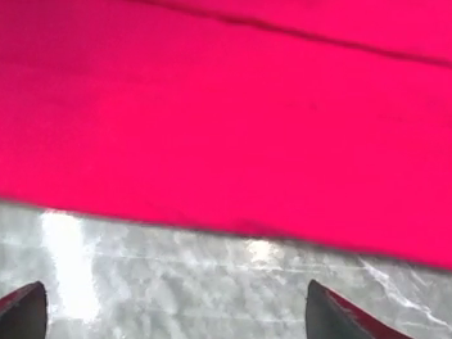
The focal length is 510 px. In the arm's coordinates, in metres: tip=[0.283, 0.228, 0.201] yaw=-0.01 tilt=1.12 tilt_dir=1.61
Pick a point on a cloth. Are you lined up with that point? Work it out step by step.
Cloth: pixel (365, 94)
Spot straight below the gripper: (212, 331)
Gap right in the image ≈ 0.109 m
Gap up in the image ≈ 0.164 m
Image right, in the arm's axes = (cos(yaw), sin(yaw)) = (cos(-0.01), sin(-0.01)) = (1.000, -0.010)
Image up, in the arm's axes = (-sin(yaw), cos(yaw)) = (0.010, 1.000)
Move = gap right * image right + gap up * image up = 0.109 * (1.000, -0.010) + 0.164 * (0.010, 1.000) = (0.111, 0.163) m
Target = tip + move = (0.283, 0.228) + (0.111, 0.163) = (0.394, 0.391) m
Length of the move = sqrt(0.111^2 + 0.163^2) = 0.197 m
Lined up (within 0.02 m)? 0.197 >= 0.02, so no
